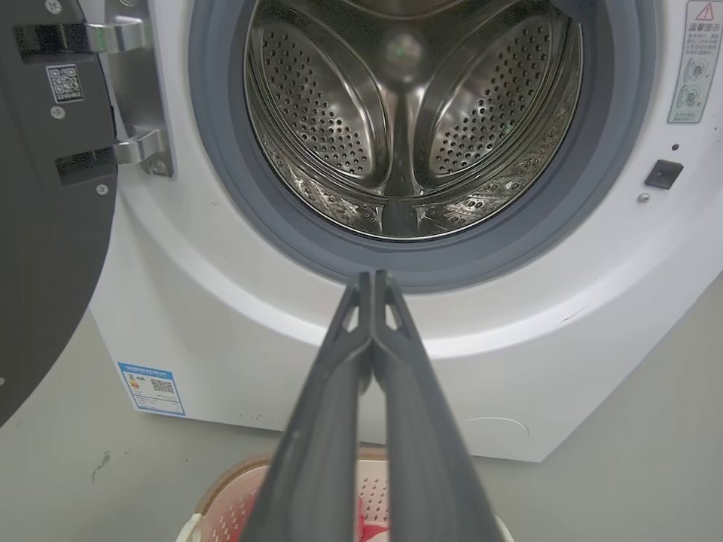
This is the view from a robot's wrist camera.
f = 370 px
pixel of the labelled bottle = not in view
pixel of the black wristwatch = not found
the surface at column 206, row 264/the surface at column 46, row 217 farther from lens = the surface at column 206, row 264
the washing machine at pixel column 201, row 300 depth estimate = 15.2 inches
